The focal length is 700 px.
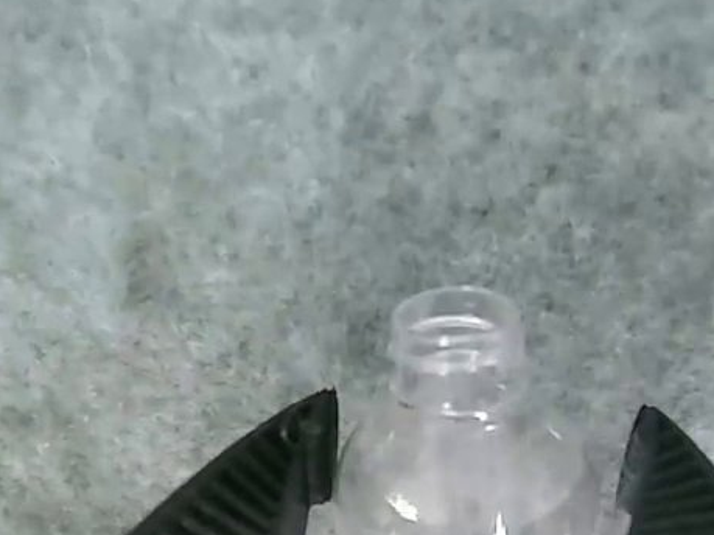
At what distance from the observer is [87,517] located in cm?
14.4

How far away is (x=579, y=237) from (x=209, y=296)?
0.209ft

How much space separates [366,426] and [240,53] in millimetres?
64

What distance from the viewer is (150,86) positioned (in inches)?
4.40

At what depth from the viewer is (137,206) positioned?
11.9 cm

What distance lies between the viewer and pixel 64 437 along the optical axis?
137 mm

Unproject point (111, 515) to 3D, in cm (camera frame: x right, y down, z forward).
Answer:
(-4.9, 5.0, 14.3)

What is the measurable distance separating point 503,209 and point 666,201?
0.086ft

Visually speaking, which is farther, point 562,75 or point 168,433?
point 168,433

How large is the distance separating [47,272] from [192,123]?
3.8 centimetres

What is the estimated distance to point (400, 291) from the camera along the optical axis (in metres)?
0.120

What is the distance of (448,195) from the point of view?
0.113m

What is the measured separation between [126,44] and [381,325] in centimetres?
6.0

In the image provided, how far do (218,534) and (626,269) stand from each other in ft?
0.250

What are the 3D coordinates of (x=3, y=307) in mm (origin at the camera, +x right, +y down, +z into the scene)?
(-62, 7, 128)

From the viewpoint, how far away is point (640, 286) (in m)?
0.116

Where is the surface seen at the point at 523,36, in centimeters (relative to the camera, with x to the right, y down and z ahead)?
(2.5, -3.4, 10.4)

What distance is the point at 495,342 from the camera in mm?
121

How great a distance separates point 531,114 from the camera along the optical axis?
0.353 ft
